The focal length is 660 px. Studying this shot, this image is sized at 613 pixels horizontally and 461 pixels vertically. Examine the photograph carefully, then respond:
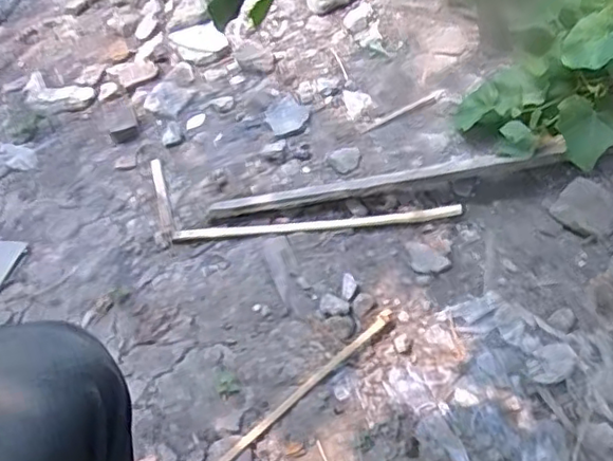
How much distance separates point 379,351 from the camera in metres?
0.97

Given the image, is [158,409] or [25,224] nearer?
[158,409]

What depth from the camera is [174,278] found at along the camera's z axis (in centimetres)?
111.8

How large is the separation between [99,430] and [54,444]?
41 millimetres

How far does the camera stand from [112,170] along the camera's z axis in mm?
1314

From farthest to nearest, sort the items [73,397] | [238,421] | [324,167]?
[324,167], [238,421], [73,397]

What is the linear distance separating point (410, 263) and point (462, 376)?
8.43 inches

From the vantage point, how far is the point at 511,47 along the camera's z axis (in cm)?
125.2

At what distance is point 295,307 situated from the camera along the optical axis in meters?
1.04

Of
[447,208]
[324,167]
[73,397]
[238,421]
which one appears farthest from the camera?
[324,167]

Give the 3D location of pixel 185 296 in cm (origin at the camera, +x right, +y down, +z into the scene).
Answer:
(-20.2, 11.0, 109.3)

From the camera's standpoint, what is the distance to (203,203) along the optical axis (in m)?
1.22

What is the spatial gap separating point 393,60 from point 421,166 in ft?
1.01

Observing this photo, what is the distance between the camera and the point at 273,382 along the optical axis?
956 mm

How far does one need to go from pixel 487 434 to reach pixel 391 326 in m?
0.21

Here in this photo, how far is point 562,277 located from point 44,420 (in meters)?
0.83

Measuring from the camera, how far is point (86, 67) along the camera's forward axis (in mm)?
1511

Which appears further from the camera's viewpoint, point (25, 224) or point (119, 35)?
point (119, 35)

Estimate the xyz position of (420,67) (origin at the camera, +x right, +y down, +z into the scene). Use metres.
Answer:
(0.233, -0.335, 1.344)

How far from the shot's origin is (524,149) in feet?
3.52

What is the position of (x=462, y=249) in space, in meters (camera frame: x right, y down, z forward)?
(0.254, 0.030, 1.067)

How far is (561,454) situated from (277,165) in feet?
2.27

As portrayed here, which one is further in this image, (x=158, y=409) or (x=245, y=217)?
(x=245, y=217)
